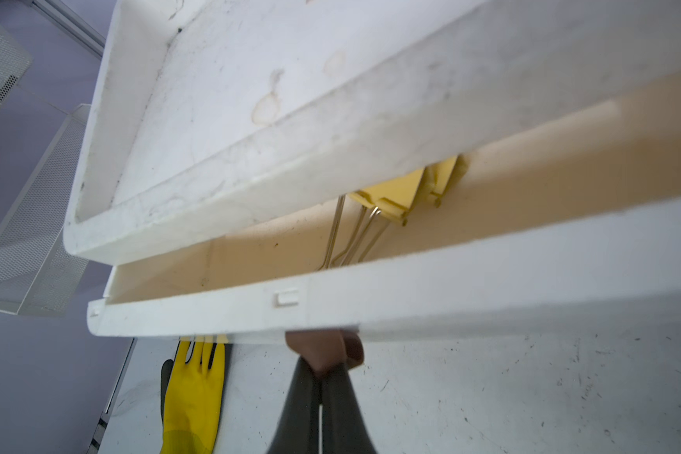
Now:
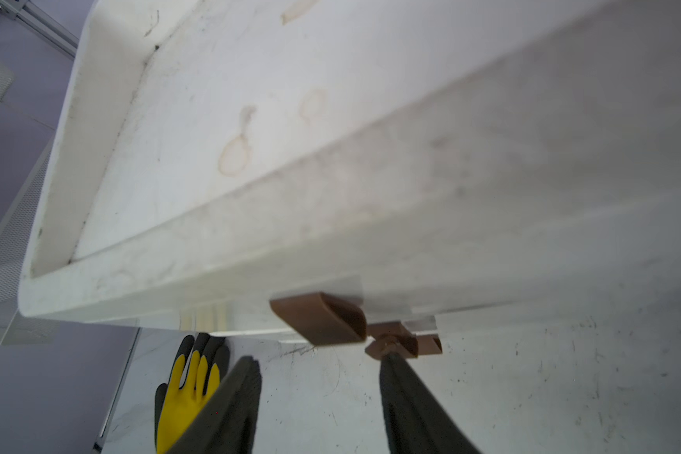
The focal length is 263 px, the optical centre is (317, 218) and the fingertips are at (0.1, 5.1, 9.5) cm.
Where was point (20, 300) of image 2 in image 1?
[66, 244]
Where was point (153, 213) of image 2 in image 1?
[193, 161]
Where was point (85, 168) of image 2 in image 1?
[119, 134]
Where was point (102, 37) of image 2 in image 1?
[132, 18]
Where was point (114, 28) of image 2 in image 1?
[142, 10]
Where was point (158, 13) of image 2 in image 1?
out of view
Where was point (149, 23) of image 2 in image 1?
[175, 6]
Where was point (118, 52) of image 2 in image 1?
[145, 33]
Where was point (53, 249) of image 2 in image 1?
[94, 200]
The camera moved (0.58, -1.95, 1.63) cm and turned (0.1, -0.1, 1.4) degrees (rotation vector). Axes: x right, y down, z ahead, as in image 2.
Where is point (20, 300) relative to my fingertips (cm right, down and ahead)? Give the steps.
Match in image 1: (66, 244)
Lens distortion: small
Without the rotation = (66, 244) rotated by (-0.1, 0.1, -1.4) degrees = (68, 251)
Parallax in y = 251 - 300 = -49 px
Pixels from centre = 251 - 218 = 33 px
Depth = (focal length × move down - pixels from centre × move ahead) / parallax = (263 × (-1.95) - 33 × 1.63) / (-49) = (-512.85 - 53.79) / (-49) = -566.64 / (-49) = 11.6 cm
Right of the camera ≈ -13.2 cm
Down from the camera ≈ 3.4 cm
From the fingertips = (right, down, depth) - fingertips = (-13.2, 3.4, 11.6) - (0.1, 5.1, 9.5) = (-13.3, -1.7, 2.1) cm
Between the fingers? no
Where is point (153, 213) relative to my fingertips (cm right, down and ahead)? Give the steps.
Match in image 1: (193, 161)
Lens distortion: small, but non-square pixels can throw off triangulation
Estimated depth ≈ 9.0 cm
Right of the camera = (x - centre x) × depth / focal length = (153 - 317) × 9.0 / 263 = -5.6 cm
Down from the camera = (y - centre y) × depth / focal length = (213 - 218) × 9.0 / 263 = -0.2 cm
From the fingertips = (right, down, depth) - fingertips = (-5.6, -0.2, 9.0) - (0.1, 5.1, 9.5) = (-5.7, -5.3, -0.5) cm
Between the fingers? no
